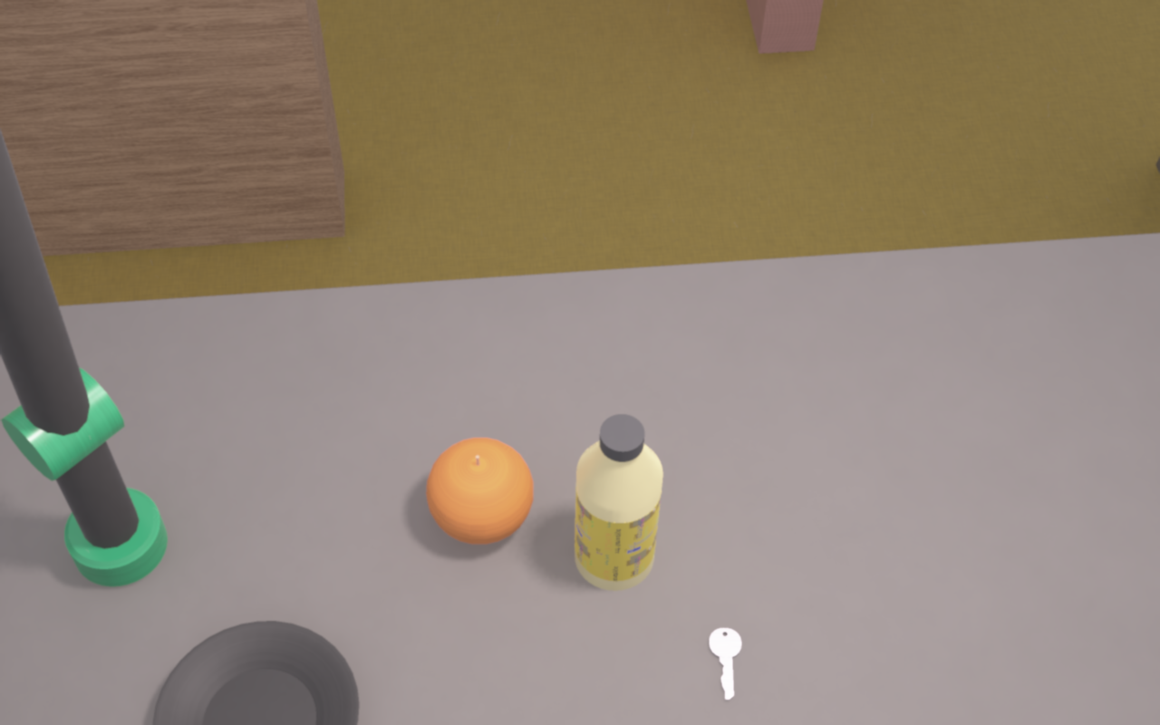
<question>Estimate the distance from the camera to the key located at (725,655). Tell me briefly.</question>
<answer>The camera is 1.092 m from the key located at (725,655).</answer>
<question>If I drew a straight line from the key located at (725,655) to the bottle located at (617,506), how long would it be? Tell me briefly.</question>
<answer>About 0.151 m apart.</answer>
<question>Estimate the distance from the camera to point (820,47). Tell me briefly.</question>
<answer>It's roughly 2.787 m from the lens.</answer>
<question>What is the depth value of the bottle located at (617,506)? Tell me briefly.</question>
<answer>Its depth is about 1.030 m.</answer>
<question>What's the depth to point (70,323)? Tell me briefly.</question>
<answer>Estimated at 1.266 m.</answer>
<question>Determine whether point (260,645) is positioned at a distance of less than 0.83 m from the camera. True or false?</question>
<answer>False</answer>
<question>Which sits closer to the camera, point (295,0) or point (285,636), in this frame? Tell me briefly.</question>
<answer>Should be point (285,636).</answer>
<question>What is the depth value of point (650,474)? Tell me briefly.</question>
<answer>Maybe 1.032 m.</answer>
